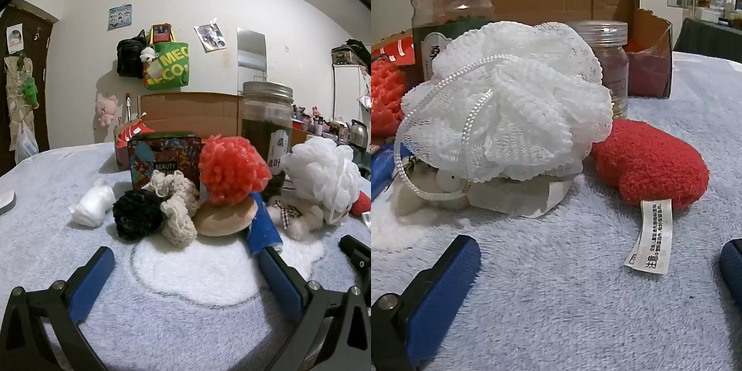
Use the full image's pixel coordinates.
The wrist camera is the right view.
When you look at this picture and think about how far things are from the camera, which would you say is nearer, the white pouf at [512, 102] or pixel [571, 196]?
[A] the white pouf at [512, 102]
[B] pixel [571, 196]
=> [A]
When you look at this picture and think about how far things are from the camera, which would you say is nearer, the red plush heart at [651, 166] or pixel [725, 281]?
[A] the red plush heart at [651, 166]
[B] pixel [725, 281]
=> [B]
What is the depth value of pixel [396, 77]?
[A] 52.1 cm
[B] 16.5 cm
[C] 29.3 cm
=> [B]
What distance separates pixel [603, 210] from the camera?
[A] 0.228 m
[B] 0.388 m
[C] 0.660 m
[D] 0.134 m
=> [D]
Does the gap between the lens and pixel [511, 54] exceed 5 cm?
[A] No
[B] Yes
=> [B]
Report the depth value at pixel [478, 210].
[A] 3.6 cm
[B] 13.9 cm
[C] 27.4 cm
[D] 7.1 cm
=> [B]
